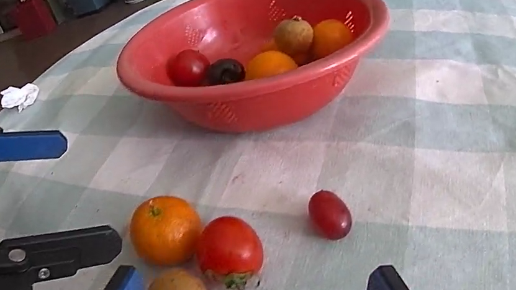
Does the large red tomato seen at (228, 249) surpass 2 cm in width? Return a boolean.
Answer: True
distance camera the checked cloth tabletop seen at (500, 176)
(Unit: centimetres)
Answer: 18.0 cm.
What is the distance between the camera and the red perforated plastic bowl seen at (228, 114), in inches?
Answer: 8.7 in.
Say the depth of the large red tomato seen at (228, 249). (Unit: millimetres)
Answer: 164 mm.
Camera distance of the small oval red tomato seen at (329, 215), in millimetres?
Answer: 179 mm.
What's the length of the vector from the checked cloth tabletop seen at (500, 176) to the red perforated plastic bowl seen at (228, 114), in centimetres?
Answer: 16.1 cm.
